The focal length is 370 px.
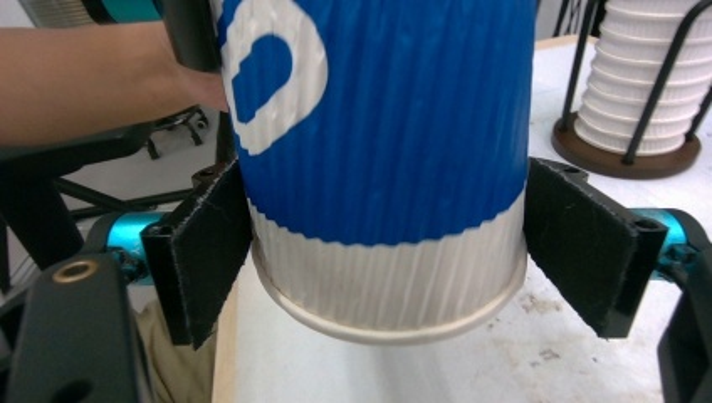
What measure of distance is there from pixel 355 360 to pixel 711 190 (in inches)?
11.16

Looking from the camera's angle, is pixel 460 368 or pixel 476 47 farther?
pixel 460 368

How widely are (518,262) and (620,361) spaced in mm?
136

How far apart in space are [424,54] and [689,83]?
29.7 centimetres

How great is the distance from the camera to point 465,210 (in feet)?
0.245

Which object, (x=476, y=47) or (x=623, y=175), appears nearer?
(x=476, y=47)

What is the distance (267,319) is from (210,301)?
15.3 cm

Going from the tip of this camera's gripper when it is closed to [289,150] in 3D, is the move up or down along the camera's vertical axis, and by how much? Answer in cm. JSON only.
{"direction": "up", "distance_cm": 1.7}

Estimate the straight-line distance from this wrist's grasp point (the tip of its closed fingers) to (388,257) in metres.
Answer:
0.036

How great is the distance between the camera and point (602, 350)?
0.604ft

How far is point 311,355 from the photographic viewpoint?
20.2 cm

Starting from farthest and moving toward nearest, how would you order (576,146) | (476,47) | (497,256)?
(576,146) > (497,256) > (476,47)

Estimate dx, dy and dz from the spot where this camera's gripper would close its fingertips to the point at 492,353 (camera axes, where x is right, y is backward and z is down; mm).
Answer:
(63, -77, 73)

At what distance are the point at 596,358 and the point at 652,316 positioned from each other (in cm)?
4.4

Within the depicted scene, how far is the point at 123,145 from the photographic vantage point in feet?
1.136

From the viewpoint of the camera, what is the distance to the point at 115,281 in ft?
0.203

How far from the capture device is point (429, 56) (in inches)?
2.38

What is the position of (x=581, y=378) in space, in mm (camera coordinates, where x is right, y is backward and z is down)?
(109, -175, 86)

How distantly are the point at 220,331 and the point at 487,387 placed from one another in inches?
6.10

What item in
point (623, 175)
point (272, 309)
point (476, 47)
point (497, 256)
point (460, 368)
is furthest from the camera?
point (623, 175)

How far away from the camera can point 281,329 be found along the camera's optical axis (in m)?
0.217

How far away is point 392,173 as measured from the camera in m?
0.070

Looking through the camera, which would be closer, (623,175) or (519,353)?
(519,353)

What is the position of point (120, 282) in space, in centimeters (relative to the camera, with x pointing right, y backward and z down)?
(-4.0, -6.2, 1.4)

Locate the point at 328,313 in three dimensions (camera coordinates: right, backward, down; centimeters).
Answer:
(-0.7, -8.7, 2.7)

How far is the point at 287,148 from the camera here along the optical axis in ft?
0.240

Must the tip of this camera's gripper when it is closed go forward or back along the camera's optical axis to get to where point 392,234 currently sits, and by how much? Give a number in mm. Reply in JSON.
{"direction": "back", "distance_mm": 38}
